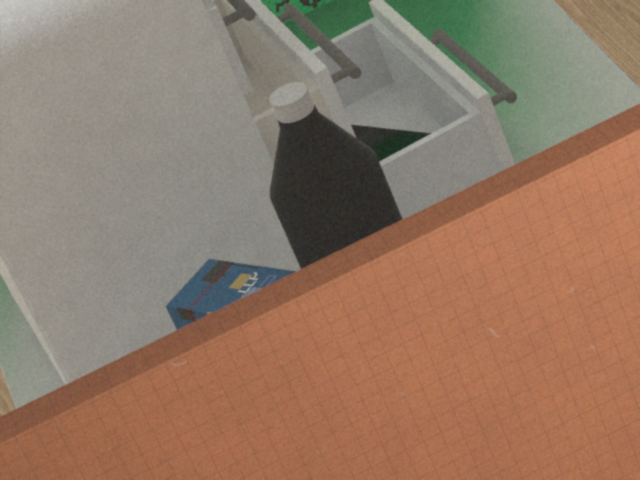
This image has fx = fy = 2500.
which is deeper the point at (433, 200) or the point at (340, 28)
1. the point at (340, 28)
2. the point at (433, 200)
Answer: 1.
Where along the depth axis is the point at (240, 199), counting from the camera?
1. 213 centimetres
2. 56 centimetres
3. 110 centimetres
4. 413 centimetres
Answer: 1.
Tell me the distance from the viewpoint to the point at (125, 336).
1. 71 centimetres
2. 103 centimetres
3. 148 centimetres
4. 214 centimetres
Answer: 4.
Which is closest to the camera between the point at (213, 196) and the point at (206, 377)?
1. the point at (206, 377)
2. the point at (213, 196)
Answer: 1.
Distance of the point at (213, 196) relative to the point at (342, 361)?
1. 96 centimetres
2. 52 centimetres
Answer: 1.
How far away from the viewer does the point at (342, 361) sit?
1. 77 centimetres
2. 33 centimetres
3. 50 centimetres
4. 117 centimetres
Answer: 4.
